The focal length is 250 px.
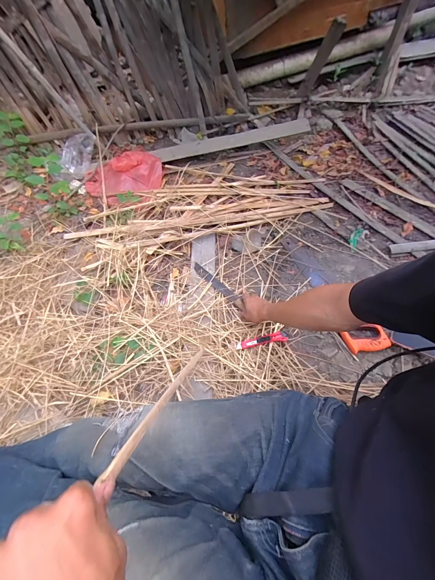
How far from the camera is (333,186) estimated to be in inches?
44.05

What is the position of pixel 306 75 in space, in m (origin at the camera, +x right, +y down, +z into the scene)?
(0.509, -1.228, 1.435)

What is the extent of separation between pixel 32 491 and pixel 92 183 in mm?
1229

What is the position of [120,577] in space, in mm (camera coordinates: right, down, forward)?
(-62, 184, 161)

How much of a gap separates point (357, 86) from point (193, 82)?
3.137 feet

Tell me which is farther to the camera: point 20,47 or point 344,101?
point 344,101

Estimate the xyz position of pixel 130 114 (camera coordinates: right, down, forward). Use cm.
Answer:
(-45.1, -91.5, 130.5)

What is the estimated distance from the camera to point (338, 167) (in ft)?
3.94

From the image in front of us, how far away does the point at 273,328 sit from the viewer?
79.9 cm

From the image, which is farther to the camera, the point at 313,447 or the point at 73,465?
the point at 73,465

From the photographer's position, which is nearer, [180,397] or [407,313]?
[407,313]

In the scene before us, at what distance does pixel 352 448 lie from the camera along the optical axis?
323mm

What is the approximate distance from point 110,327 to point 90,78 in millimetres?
1169

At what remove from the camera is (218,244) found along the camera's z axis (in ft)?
3.34

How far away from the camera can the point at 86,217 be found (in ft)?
3.71

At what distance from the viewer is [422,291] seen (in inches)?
11.29

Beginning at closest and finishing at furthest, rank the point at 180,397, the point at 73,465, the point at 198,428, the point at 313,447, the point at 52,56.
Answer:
the point at 313,447 → the point at 198,428 → the point at 73,465 → the point at 180,397 → the point at 52,56

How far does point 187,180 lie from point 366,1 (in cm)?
123.3

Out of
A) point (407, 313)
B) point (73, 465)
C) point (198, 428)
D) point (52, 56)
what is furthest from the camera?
point (52, 56)

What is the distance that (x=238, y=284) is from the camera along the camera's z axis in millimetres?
904

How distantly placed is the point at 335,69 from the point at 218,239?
51.13 inches

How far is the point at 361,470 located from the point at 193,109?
1513 millimetres

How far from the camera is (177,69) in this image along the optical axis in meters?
1.11
